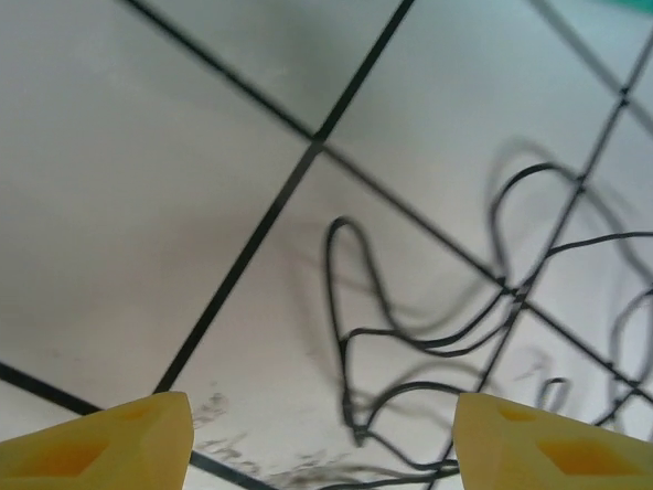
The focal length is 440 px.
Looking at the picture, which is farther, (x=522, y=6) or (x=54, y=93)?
(x=522, y=6)

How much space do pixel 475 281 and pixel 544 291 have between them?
3.4 centimetres

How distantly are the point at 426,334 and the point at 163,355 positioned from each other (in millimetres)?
87

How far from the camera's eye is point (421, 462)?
152 millimetres

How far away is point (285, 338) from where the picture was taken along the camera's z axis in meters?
0.14

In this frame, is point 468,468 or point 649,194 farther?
point 649,194

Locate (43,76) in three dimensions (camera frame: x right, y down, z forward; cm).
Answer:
(-7.3, -4.4, 11.1)

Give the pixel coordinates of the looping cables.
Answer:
(344,350)

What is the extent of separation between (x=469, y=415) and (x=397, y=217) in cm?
7.6

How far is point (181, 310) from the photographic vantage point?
12.4cm

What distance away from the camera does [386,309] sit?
0.482 ft

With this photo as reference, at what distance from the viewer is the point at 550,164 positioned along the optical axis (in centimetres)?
17.3

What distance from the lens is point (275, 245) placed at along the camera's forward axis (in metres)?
0.13

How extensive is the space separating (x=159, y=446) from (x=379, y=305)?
0.09m

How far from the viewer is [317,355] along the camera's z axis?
13.8 cm

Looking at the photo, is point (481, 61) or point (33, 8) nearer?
point (33, 8)

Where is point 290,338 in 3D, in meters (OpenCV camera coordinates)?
(-0.011, 0.029, 0.135)

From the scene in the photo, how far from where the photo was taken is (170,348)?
0.12 meters
